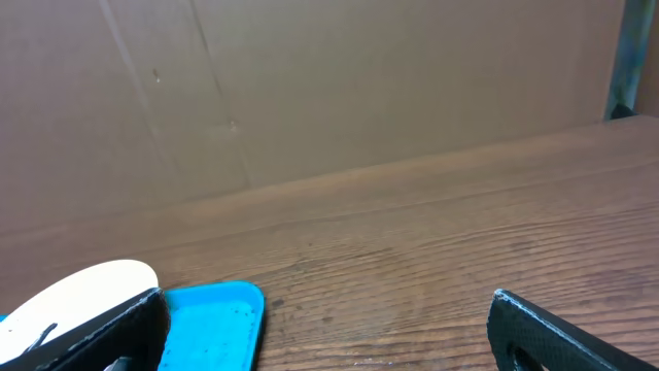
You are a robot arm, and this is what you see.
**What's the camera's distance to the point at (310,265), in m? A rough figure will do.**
Somewhere near 0.40 m.

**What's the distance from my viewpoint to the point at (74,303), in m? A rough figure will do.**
0.39 m.

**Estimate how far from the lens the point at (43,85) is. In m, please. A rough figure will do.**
Approximately 0.56 m.

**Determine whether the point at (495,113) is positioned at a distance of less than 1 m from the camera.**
Yes.

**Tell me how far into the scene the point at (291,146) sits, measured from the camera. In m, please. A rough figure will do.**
0.62 m or so.

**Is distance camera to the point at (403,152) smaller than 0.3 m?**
No.

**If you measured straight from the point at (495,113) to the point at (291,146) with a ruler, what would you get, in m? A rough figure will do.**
0.37 m or so.

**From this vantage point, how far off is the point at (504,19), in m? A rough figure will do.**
That's 0.53 m.

